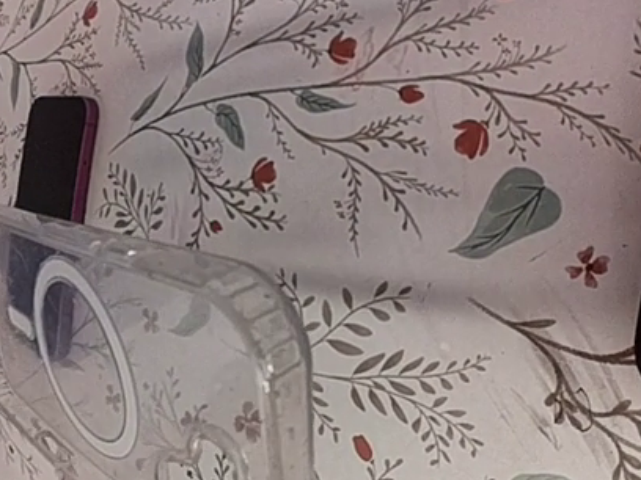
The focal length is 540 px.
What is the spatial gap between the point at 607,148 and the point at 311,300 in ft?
0.35

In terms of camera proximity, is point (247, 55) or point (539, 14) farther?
point (247, 55)

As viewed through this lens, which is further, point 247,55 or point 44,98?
point 44,98

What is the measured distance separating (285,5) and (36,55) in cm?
20.5

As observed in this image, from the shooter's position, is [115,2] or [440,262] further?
[115,2]

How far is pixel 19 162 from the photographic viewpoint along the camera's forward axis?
0.31m

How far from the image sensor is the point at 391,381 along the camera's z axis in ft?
0.54

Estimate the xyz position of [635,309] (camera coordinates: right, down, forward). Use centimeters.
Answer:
(8.3, 1.7, 12.4)

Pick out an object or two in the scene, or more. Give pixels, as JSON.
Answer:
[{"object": "case", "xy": [131, 381]}]

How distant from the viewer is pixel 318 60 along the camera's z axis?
0.588 feet

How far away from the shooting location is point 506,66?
143mm

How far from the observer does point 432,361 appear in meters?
0.16

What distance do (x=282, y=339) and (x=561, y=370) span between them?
8.5cm

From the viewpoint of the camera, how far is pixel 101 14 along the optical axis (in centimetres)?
25.7

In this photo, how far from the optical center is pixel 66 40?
0.907ft

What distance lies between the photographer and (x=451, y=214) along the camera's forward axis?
15.4cm

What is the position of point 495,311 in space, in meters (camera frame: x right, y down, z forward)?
(0.050, 0.020, 0.146)

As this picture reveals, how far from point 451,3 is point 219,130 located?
3.98 inches
